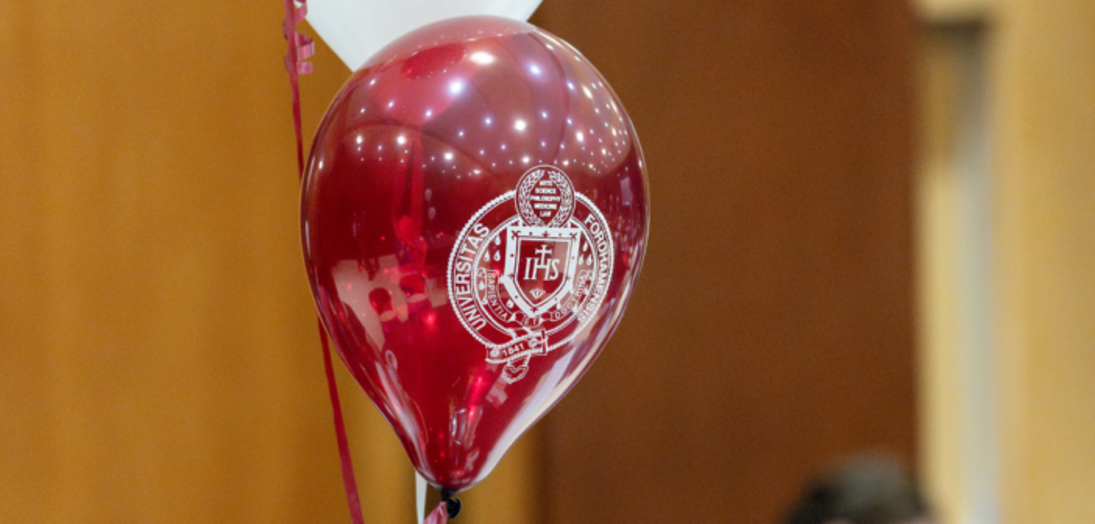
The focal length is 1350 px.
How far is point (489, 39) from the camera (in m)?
1.038
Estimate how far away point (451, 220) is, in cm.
98.1
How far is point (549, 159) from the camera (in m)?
1.004
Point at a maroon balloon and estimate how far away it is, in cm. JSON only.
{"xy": [474, 233], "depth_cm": 98.5}
